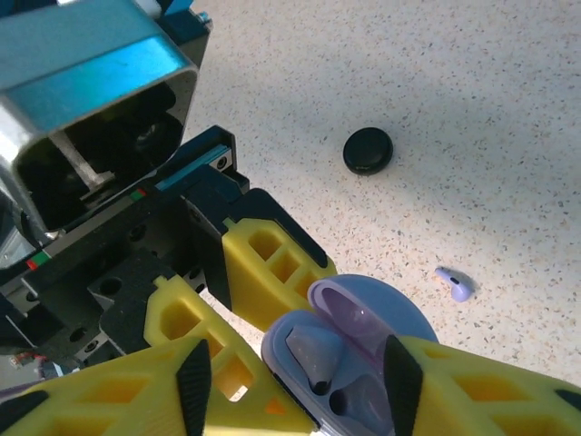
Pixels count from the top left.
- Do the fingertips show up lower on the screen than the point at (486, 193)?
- Yes.
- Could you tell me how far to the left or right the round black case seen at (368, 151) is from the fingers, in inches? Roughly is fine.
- Approximately 3 inches right.
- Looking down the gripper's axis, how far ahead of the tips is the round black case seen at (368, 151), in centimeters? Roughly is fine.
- About 27 centimeters, forward only.
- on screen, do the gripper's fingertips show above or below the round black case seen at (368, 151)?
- The gripper's fingertips appear below the round black case seen at (368, 151) in the 2D image.
